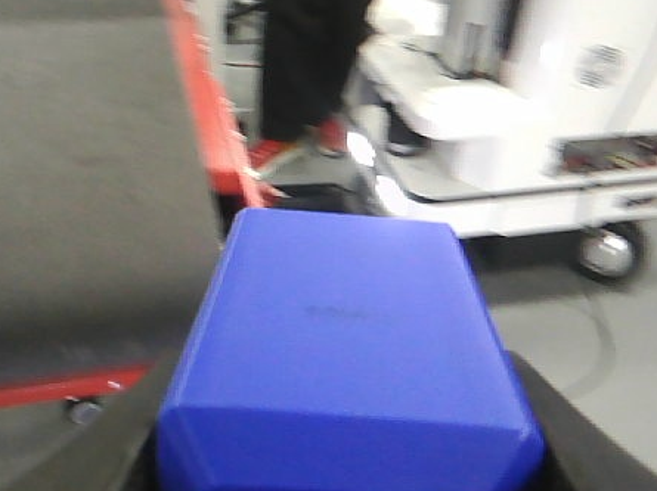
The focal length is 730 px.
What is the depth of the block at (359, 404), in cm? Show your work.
Physical size ~ 4.4 cm
Edges: (163, 404), (529, 404)
Apparent size = 529 - 163 = 366 px
Distance from the camera = focal length * physical size / apparent size = 730 * 4.4 / 366 = 8.8 cm
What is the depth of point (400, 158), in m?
1.689
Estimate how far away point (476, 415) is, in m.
0.087
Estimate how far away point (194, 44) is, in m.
0.926
